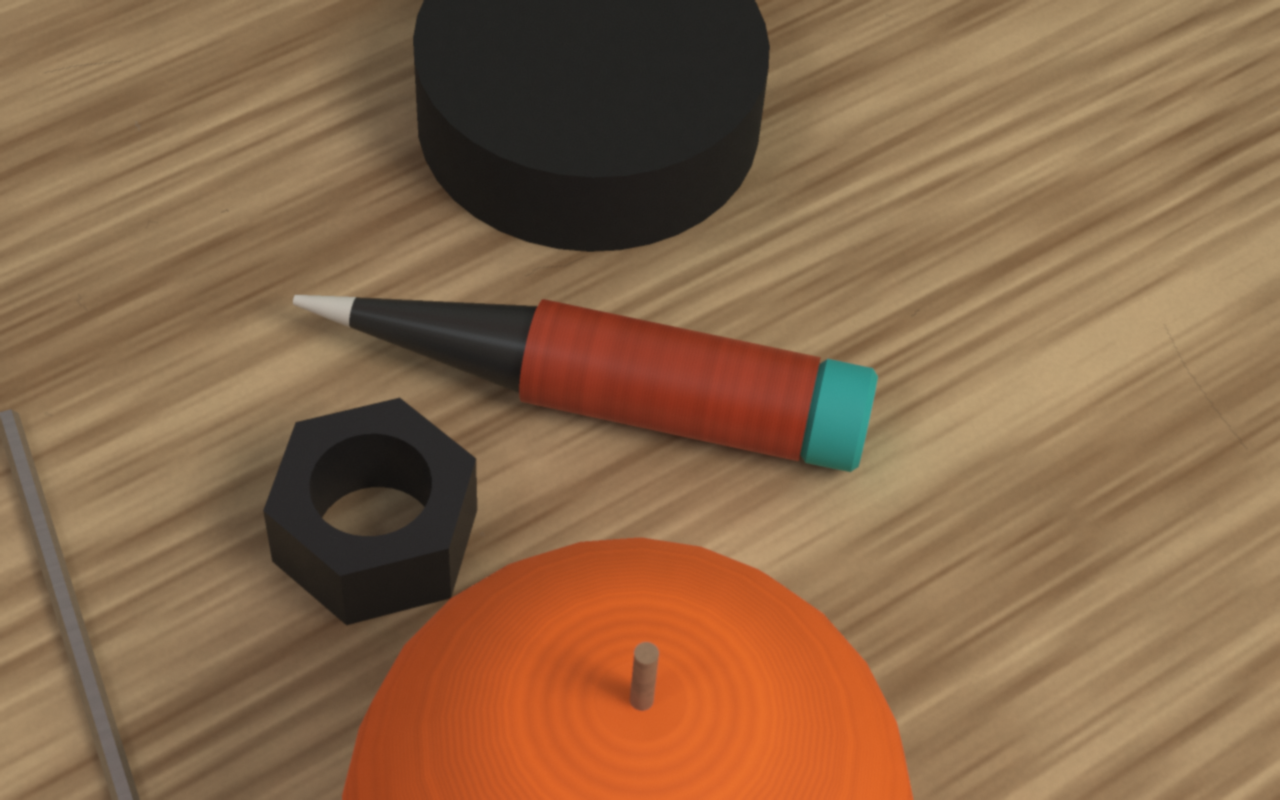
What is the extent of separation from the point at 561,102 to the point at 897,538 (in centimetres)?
8.4

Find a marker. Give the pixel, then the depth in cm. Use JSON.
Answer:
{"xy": [635, 372], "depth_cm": 30.7}

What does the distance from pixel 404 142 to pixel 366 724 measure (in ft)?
0.43

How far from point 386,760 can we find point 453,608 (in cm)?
2.0

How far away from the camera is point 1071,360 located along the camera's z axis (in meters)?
0.33

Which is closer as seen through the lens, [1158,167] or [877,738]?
[877,738]

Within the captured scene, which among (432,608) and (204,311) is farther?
(204,311)

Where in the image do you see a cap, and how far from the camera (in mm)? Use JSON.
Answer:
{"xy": [590, 113], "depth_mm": 330}

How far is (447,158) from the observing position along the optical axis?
33.5 cm

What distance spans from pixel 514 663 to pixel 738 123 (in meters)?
0.12

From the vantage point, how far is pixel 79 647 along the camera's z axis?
0.29 metres

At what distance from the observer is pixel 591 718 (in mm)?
224

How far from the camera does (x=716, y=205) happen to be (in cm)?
34.1

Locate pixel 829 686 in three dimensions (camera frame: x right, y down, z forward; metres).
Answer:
(0.020, 0.031, 0.234)

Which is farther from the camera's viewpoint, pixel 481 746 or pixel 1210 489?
pixel 1210 489

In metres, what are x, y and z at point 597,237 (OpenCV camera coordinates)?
(-0.007, -0.025, 0.334)

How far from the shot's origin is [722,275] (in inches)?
13.22

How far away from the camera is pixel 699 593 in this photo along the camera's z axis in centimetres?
23.7

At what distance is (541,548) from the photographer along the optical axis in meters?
0.31
